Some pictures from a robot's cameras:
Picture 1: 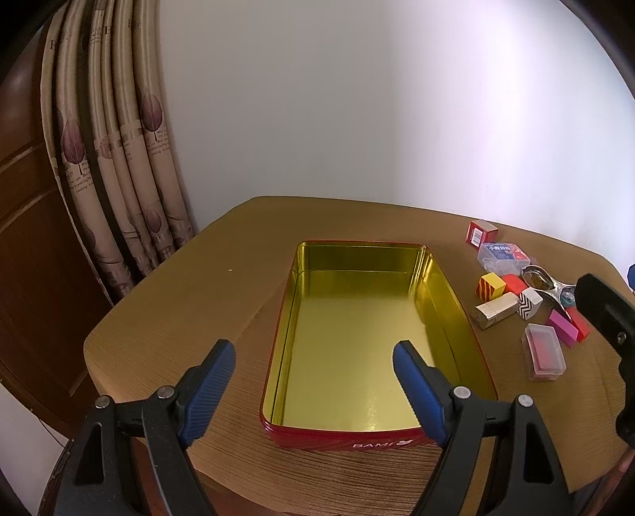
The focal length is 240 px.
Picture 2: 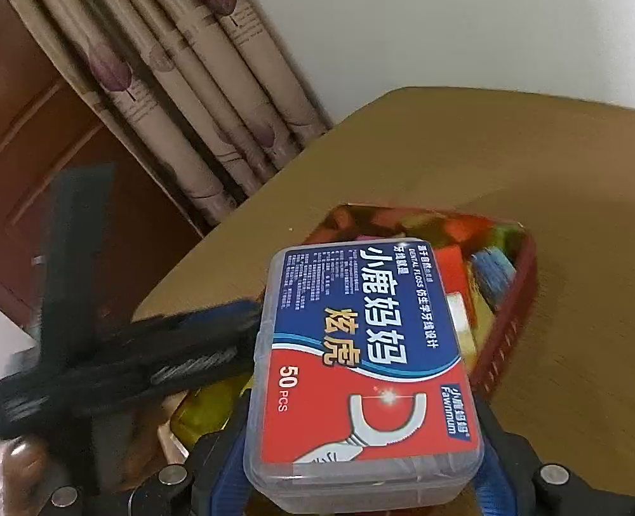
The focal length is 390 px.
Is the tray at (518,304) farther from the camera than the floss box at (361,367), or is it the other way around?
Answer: tray
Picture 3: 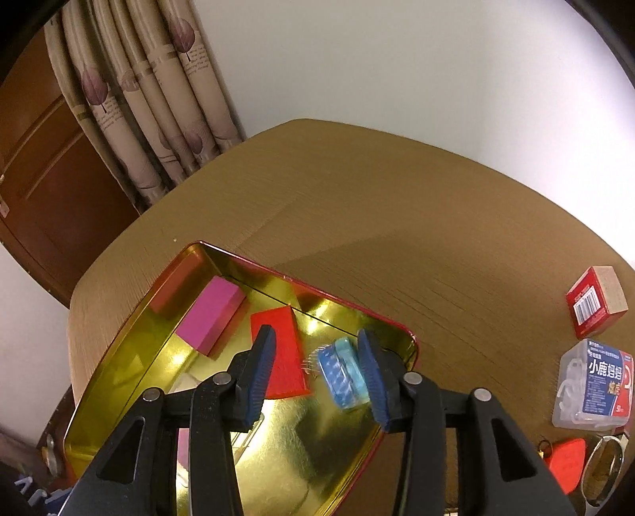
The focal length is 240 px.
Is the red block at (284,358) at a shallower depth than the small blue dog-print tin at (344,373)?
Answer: no
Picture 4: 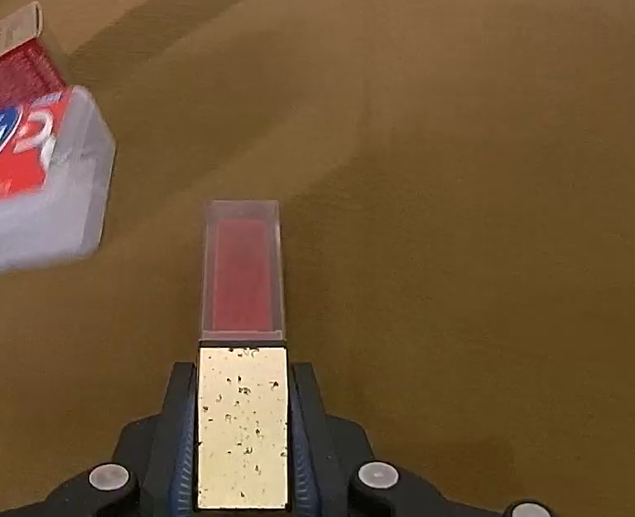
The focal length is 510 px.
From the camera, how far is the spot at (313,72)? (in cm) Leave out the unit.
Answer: 19.0
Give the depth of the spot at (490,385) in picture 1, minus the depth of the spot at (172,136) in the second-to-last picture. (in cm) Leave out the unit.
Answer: -39.2
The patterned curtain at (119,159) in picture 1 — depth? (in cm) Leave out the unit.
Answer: 46.7
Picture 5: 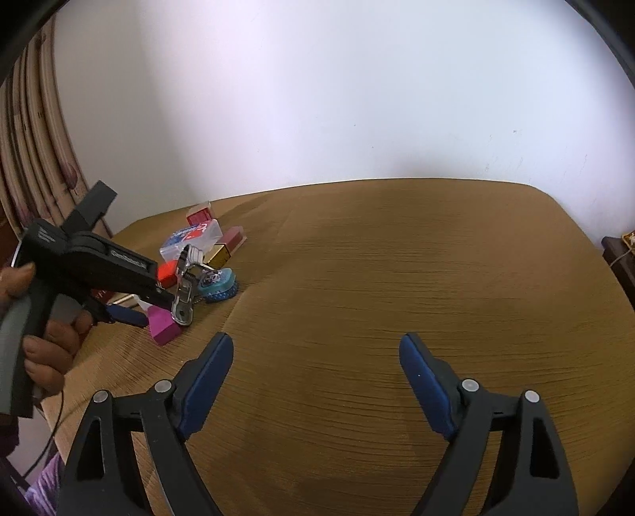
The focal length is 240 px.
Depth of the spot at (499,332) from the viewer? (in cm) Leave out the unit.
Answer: 13.2
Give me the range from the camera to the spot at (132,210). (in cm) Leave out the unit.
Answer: 66.1
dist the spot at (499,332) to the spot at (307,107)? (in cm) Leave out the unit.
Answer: 42.7
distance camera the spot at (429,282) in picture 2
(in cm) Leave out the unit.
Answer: 11.8
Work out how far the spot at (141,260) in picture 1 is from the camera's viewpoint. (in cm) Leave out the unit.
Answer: 63.3
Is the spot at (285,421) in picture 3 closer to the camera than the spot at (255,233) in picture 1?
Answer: yes
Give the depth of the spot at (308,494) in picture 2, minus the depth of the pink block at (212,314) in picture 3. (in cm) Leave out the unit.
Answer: -8.5
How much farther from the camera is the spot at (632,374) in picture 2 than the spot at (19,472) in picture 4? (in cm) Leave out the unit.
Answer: 6.0
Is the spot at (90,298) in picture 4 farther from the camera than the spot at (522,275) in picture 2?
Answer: no
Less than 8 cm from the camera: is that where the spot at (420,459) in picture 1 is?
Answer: no
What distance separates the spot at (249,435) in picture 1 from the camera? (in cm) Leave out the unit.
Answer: 16.8
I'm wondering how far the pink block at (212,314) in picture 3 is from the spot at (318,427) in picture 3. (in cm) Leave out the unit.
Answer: 10.9
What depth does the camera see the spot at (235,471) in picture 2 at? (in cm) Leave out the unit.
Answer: 8.4
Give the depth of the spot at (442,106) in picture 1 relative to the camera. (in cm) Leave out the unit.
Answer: 40.8
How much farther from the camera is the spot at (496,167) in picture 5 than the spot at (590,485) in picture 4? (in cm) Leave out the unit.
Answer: 21.1
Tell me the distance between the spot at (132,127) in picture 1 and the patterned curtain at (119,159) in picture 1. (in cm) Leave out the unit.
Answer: 9.8
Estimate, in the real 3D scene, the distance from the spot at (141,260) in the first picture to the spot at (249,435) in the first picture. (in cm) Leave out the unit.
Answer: 70.7
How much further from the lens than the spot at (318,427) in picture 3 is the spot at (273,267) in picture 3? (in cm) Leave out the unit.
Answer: 7.6
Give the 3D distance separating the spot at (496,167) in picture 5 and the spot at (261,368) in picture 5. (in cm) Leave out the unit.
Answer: 46.0
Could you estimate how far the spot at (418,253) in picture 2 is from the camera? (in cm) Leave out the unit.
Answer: 12.8
